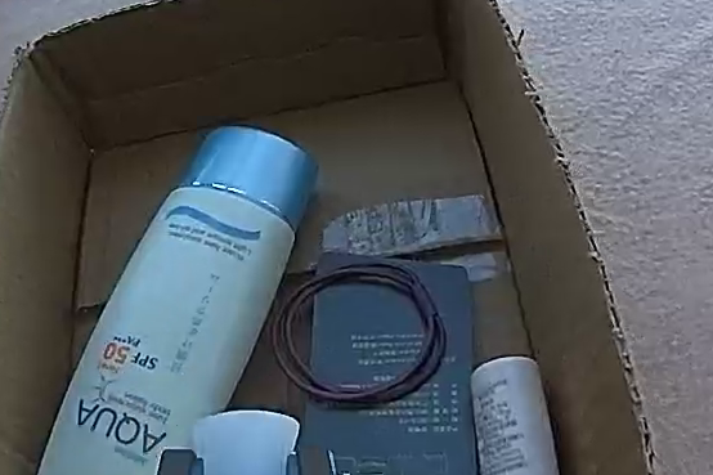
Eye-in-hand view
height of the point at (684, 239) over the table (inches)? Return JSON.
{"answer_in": 0.0}
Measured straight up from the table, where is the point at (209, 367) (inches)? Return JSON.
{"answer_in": 1.2}
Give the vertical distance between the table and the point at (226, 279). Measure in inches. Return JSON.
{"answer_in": 1.4}
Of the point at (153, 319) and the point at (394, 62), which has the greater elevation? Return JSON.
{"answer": "point at (153, 319)"}
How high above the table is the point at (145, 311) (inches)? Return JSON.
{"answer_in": 1.5}
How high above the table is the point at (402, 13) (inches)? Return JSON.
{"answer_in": 1.5}
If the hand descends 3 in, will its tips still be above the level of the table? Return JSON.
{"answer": true}
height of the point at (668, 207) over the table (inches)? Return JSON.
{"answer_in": 0.0}
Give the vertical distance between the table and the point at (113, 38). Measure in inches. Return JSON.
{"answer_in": 2.2}
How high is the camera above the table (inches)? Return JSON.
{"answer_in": 9.0}
